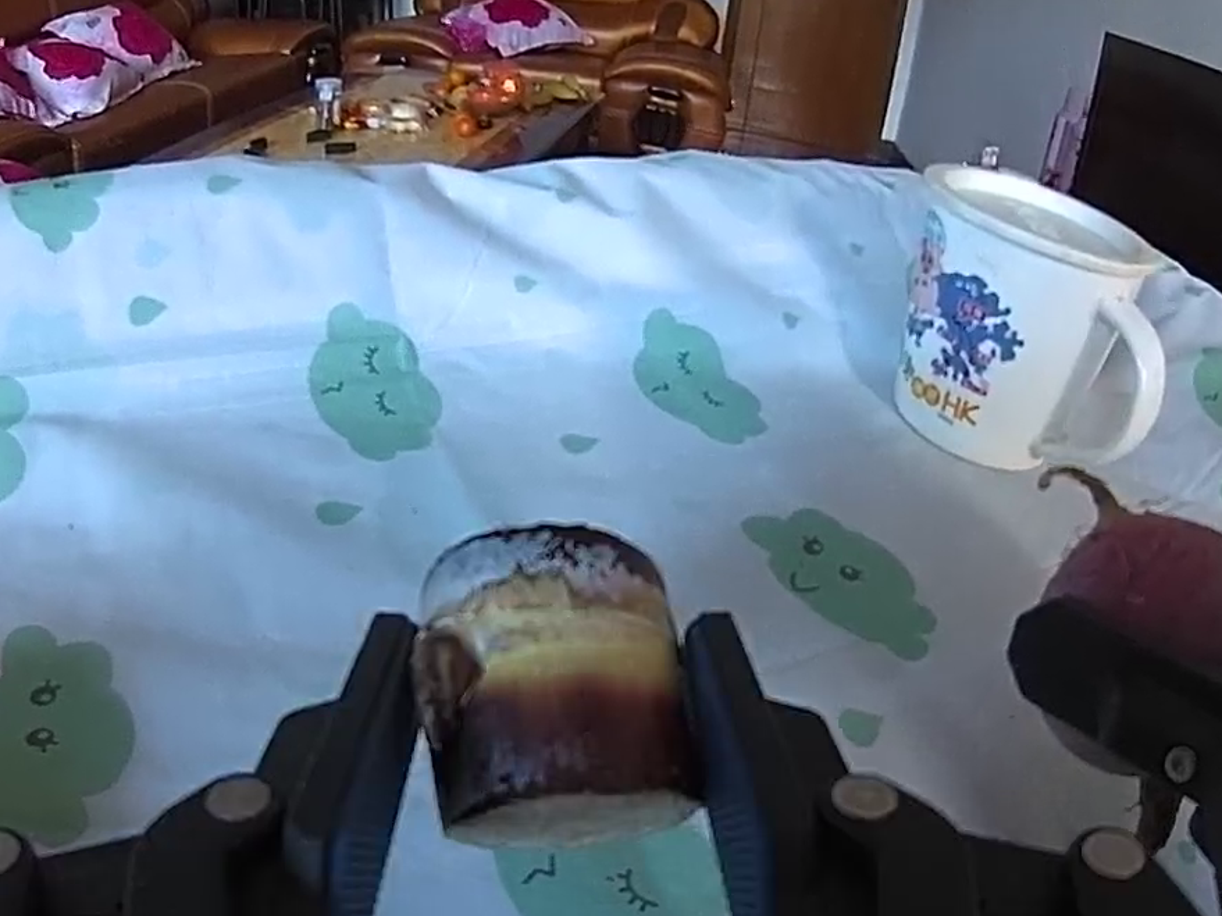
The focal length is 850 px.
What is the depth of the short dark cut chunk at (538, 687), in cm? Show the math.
True span ≈ 3.3 cm
Endpoints: (420, 705), (681, 666)
Apparent span = √((681 - 420)² + (705 - 666)²) = 264 px
Distance from the camera = focal length · true span / apparent span = 850 · 3.3 / 264 = 10.6 cm
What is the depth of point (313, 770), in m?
0.082
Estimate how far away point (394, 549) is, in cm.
23.2
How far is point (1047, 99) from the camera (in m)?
2.303
